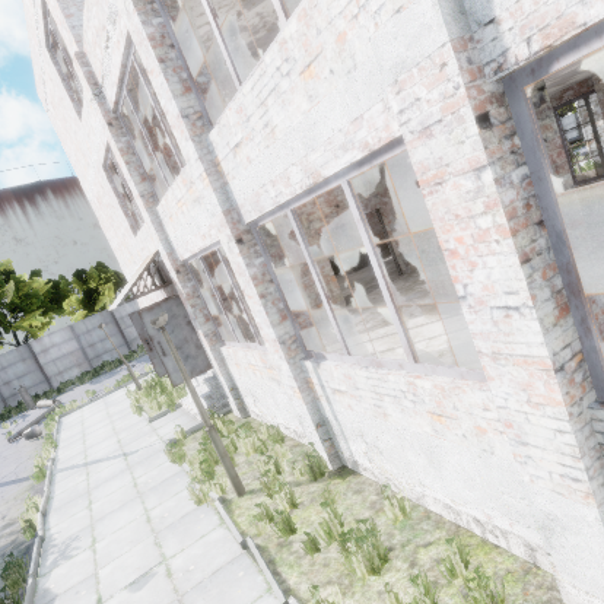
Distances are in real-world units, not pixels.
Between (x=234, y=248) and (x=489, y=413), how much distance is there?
4.33m

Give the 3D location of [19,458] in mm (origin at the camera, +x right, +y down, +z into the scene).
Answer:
(-10374, 5788, 16653)

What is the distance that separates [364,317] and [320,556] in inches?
256

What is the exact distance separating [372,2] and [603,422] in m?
3.14

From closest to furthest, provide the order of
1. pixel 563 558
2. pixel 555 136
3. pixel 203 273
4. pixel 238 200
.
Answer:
pixel 555 136 < pixel 563 558 < pixel 238 200 < pixel 203 273

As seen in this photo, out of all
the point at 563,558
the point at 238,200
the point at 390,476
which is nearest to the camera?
the point at 563,558

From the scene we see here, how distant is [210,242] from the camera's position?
842cm

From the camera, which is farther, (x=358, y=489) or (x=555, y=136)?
(x=358, y=489)

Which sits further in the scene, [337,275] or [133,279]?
[337,275]

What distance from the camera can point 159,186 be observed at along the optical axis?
35.5 feet

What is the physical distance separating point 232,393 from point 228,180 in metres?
6.20

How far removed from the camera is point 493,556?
4.63 meters

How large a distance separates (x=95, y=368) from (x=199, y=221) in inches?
1039

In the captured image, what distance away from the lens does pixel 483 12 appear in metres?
2.74

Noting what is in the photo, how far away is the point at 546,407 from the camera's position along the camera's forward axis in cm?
323

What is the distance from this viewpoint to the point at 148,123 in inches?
447

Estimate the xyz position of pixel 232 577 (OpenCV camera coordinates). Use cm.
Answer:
(-90, 356, 584)

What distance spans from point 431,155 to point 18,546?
1094cm

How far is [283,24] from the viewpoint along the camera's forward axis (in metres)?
4.43

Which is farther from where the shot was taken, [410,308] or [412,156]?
[410,308]

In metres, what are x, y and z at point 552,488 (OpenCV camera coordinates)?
(1.88, 1.41, 3.49)

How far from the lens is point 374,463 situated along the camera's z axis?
21.2 feet

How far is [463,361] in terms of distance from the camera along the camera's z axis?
654cm
